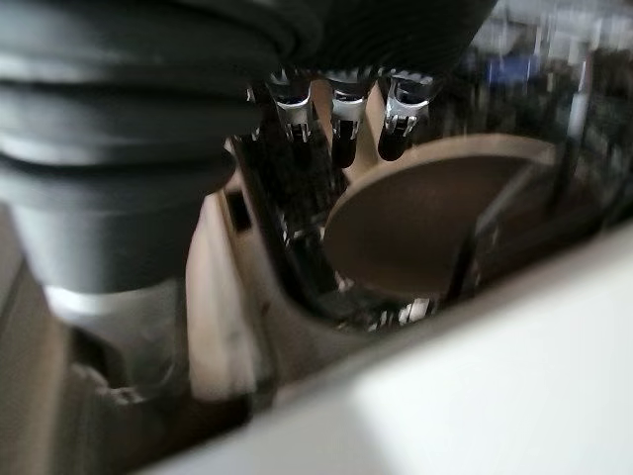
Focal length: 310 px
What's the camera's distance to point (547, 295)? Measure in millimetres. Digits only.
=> 143
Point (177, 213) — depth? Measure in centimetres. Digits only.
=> 6.7
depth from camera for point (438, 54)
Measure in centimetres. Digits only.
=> 7.7
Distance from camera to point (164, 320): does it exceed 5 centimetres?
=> yes
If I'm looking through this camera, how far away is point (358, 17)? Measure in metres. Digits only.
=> 0.064
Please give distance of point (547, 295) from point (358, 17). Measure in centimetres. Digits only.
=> 14.4
